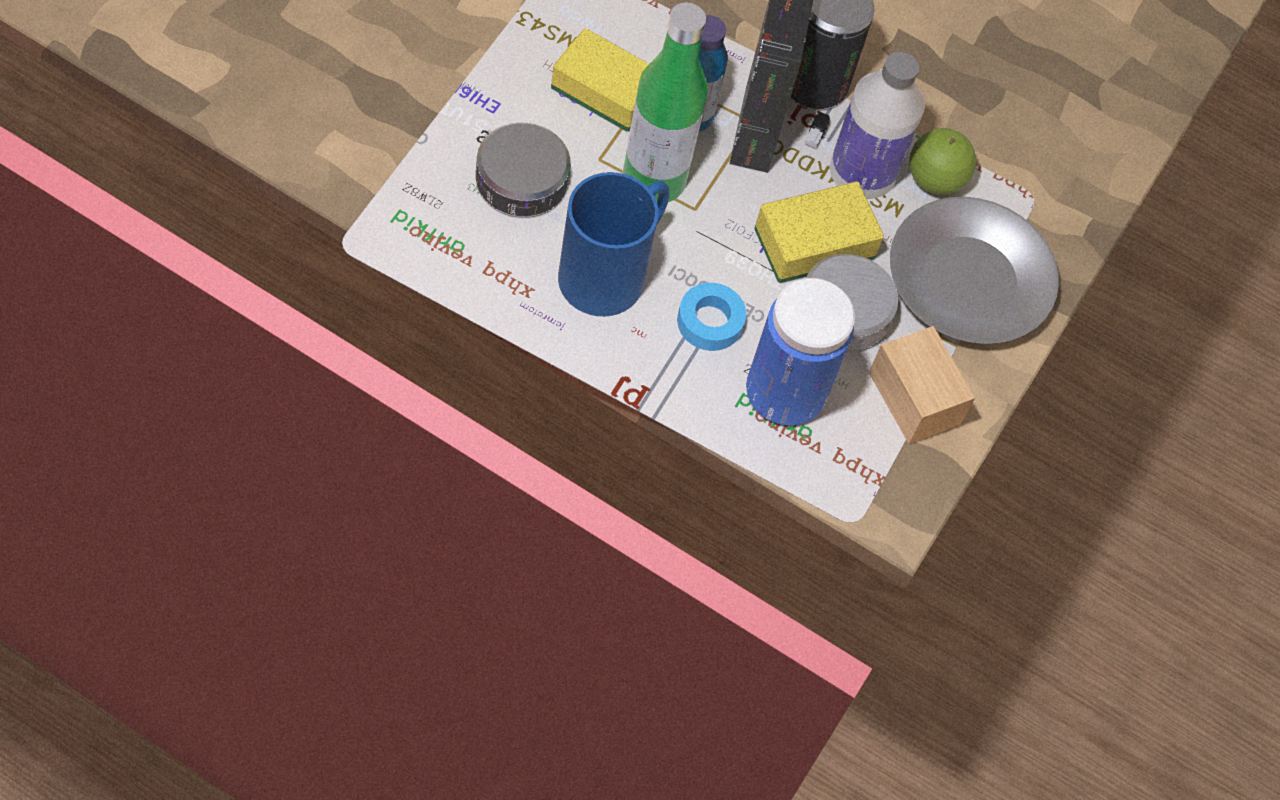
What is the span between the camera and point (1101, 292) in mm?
2568

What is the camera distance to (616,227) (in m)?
1.745

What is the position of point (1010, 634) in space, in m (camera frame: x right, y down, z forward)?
(0.438, 0.277, 2.322)

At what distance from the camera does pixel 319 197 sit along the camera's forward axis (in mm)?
1766

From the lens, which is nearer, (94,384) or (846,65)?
(94,384)

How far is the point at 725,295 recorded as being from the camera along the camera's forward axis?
1742mm

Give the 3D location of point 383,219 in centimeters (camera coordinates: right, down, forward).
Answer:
(-23.0, -16.2, 176.2)

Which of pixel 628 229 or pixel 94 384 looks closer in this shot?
pixel 94 384

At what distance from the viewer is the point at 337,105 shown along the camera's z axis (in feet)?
5.958

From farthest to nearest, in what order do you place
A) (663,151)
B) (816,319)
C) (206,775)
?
(206,775) → (663,151) → (816,319)

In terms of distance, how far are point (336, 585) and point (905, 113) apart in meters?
0.681

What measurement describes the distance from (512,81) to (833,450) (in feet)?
1.548

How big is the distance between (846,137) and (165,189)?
1.052 meters

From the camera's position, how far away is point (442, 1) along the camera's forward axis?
188.7 cm

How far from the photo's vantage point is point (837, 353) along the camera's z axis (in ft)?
5.277

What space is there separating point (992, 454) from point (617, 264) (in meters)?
0.913

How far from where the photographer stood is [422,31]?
186.7cm
